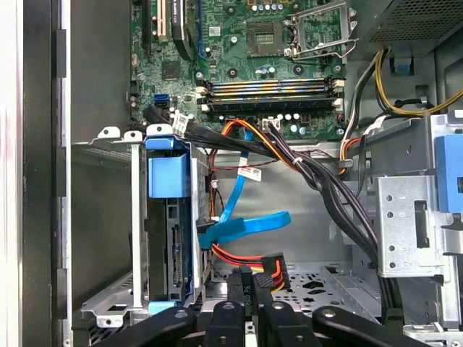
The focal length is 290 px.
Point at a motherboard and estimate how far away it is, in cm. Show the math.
Pixel: (214, 61)
Edges: (132, 70), (343, 70)
Apparent size = 343 - 132 = 211 px
Actual size ≈ 24.2 cm
Distance from the camera = focal length · actual size / apparent size = 290 · 24.2 / 211 = 33.3 cm
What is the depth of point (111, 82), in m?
0.28
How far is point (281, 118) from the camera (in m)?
0.31
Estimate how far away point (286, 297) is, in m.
0.25
